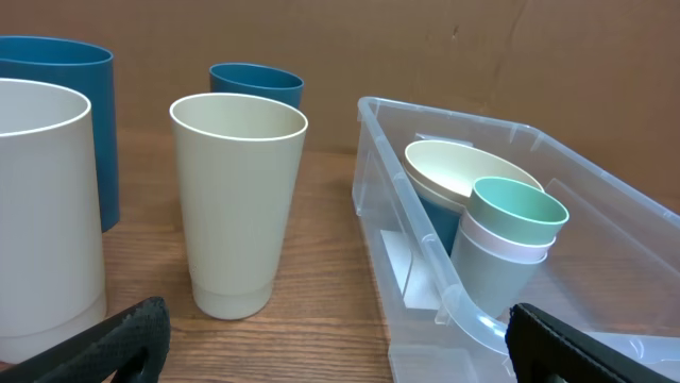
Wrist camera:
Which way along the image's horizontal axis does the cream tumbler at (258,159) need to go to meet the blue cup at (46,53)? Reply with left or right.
Left
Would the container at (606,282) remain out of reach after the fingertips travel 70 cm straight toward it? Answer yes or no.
No
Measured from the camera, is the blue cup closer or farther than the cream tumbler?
Farther
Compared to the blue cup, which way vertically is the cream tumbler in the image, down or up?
Down
